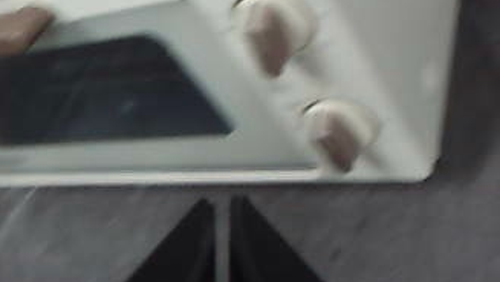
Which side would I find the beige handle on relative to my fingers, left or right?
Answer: Left, as far as I can tell.
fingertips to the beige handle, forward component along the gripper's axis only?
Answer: That'd be 21.3 cm.
